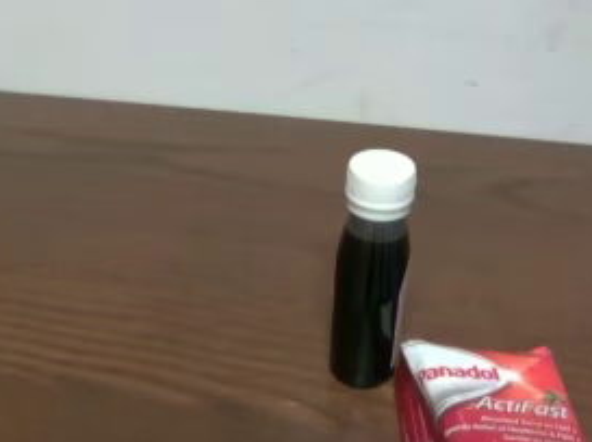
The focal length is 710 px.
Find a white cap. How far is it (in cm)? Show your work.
Location: (380, 189)
Endpoints: (345, 185), (415, 185)
Apparent size = 415 - 345 = 70 px
Actual size ≈ 2.9 cm
Depth = focal length · actual size / apparent size = 710 · 2.9 / 70 = 29.4 cm
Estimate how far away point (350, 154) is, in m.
0.572
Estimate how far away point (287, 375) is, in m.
0.353
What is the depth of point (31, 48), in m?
0.641
